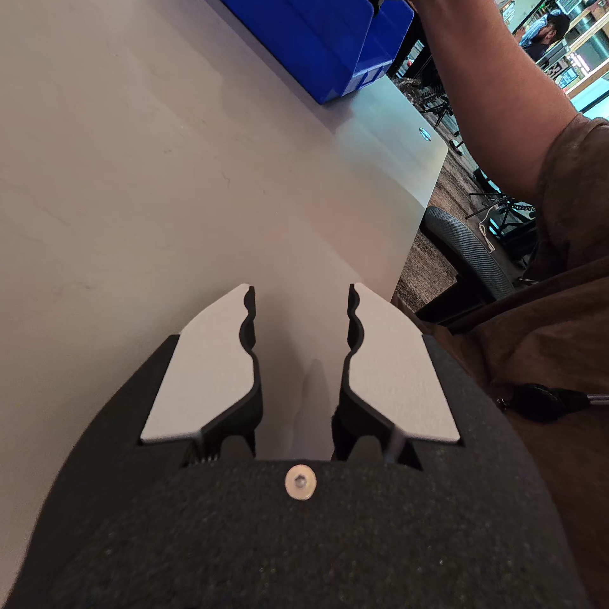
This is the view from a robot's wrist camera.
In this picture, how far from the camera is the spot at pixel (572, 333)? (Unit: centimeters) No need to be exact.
Somewhere near 24 centimeters.

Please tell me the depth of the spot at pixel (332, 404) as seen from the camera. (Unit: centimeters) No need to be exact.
It's 18 centimeters away.

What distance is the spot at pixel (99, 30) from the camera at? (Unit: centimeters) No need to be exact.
Around 20 centimeters.

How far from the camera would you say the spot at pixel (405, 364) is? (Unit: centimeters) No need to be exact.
Approximately 8 centimeters.

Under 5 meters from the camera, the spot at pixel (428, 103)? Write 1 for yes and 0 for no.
1

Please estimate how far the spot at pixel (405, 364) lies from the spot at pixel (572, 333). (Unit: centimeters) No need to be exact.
About 27 centimeters.

